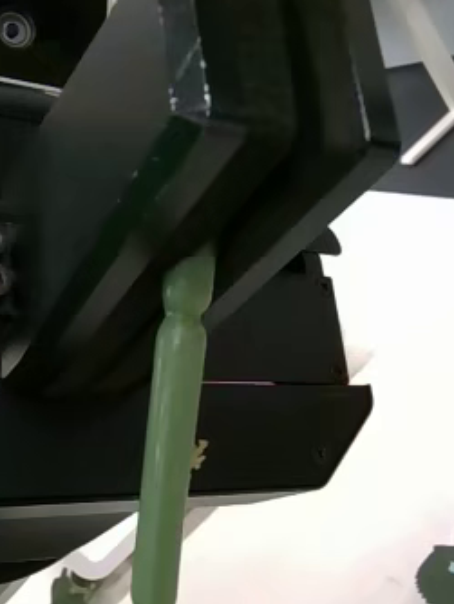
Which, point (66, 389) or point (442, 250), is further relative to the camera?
point (442, 250)

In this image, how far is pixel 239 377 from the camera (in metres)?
0.126

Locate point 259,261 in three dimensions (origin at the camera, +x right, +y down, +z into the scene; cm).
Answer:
(0.3, -0.4, 7.9)

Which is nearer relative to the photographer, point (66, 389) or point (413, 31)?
point (66, 389)

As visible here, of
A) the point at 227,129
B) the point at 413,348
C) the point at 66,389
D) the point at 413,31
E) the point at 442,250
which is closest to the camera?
the point at 227,129

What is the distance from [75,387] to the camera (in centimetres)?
10.3

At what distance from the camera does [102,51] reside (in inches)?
2.93

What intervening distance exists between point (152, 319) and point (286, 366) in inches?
1.94

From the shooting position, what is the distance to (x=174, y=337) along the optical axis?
0.078 m

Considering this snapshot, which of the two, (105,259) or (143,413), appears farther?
(143,413)

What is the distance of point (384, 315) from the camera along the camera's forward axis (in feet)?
2.530

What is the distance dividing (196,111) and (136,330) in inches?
1.42

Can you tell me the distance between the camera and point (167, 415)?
7.8 cm

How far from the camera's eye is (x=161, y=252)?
2.99 inches

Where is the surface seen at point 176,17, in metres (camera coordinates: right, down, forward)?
(-0.005, -0.024, 0.064)

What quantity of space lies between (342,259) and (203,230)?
33.71 inches

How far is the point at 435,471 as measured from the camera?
567mm

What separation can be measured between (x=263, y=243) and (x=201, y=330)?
0.012 metres

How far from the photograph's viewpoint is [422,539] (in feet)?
1.714

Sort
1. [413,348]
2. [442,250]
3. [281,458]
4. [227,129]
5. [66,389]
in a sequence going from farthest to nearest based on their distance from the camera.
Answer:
[442,250] → [413,348] → [281,458] → [66,389] → [227,129]

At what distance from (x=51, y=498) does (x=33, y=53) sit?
0.316 ft

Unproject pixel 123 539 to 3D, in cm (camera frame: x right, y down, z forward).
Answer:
(-10.0, 23.4, 67.5)
